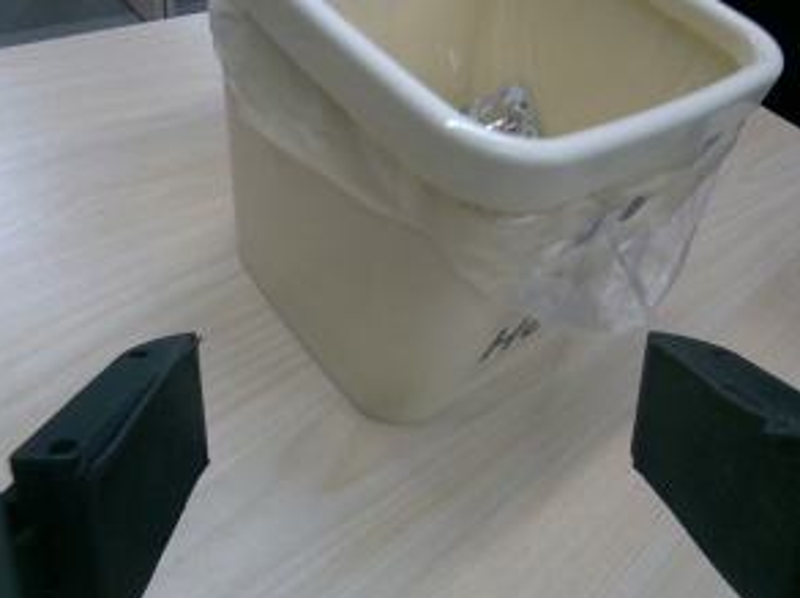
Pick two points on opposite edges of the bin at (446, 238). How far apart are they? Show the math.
Actual size ≈ 18.8 cm
Opposite edges: (236, 211), (700, 211)
Size in pixels = 700 − 236 = 464 px
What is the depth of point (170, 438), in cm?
8.4
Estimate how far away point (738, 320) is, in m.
0.339
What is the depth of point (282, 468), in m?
0.236
